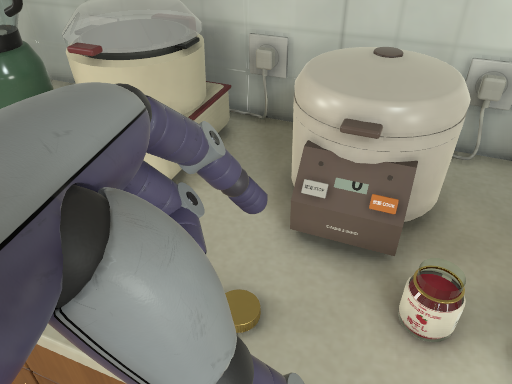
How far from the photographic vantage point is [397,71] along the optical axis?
0.568 meters

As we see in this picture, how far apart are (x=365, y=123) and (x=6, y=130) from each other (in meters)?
0.480

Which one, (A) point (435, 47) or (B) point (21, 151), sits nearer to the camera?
(B) point (21, 151)

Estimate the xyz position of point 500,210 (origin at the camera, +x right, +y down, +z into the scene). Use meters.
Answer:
(0.395, 0.030, 0.674)

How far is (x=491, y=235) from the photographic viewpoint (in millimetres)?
627

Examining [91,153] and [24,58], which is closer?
[91,153]

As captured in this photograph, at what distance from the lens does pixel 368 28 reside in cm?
76.2

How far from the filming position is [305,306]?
1.725ft

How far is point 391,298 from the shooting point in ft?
1.753

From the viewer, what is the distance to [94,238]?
0.255 feet

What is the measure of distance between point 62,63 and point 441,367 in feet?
3.608

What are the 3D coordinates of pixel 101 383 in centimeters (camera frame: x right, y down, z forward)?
(-20.2, 25.1, 54.6)

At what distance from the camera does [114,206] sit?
3.24 inches

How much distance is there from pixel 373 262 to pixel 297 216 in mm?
124

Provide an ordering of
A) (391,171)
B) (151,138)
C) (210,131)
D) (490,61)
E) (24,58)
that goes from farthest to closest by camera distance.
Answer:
1. (24,58)
2. (490,61)
3. (391,171)
4. (210,131)
5. (151,138)

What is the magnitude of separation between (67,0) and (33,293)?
3.641ft

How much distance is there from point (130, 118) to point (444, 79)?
0.549 meters

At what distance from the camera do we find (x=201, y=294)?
90mm

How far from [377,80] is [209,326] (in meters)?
0.520

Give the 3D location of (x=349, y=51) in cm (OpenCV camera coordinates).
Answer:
(14.6, -22.0, 65.3)

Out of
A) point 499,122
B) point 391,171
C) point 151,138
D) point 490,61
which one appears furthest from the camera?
point 499,122

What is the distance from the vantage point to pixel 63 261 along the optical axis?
7.4 centimetres

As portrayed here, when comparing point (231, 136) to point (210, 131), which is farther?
point (231, 136)
